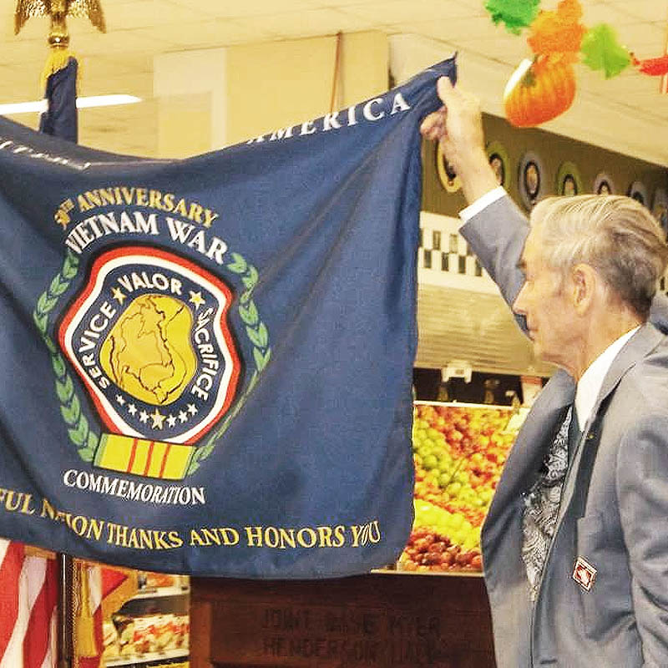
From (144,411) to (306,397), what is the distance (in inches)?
20.3

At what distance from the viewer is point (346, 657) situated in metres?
6.86

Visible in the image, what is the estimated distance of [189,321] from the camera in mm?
5176

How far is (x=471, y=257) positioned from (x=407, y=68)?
2104 mm

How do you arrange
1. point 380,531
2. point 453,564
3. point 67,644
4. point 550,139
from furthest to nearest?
point 550,139 → point 453,564 → point 67,644 → point 380,531

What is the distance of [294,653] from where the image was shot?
6.91 metres

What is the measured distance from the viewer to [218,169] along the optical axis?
510cm

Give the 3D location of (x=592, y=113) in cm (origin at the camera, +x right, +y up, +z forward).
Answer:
(181, 155, 1641)

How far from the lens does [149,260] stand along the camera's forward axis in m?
5.21

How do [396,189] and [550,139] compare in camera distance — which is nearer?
[396,189]

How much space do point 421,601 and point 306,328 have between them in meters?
2.24

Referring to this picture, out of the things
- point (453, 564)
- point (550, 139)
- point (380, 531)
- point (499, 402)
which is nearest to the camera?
point (380, 531)

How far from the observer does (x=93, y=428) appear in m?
5.29

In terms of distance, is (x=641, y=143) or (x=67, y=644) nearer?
(x=67, y=644)

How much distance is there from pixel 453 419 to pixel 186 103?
5039 millimetres

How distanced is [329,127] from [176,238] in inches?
17.3

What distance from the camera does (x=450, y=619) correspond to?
22.7ft

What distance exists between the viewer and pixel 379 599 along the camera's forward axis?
6.94 m

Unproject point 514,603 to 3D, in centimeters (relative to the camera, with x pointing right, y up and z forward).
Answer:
(34, -51, 445)

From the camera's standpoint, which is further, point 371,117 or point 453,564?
point 453,564

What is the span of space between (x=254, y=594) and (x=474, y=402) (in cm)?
454

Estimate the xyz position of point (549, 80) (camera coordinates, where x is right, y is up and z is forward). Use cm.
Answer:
(48, 57, 522)

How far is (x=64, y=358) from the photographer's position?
5.36 metres
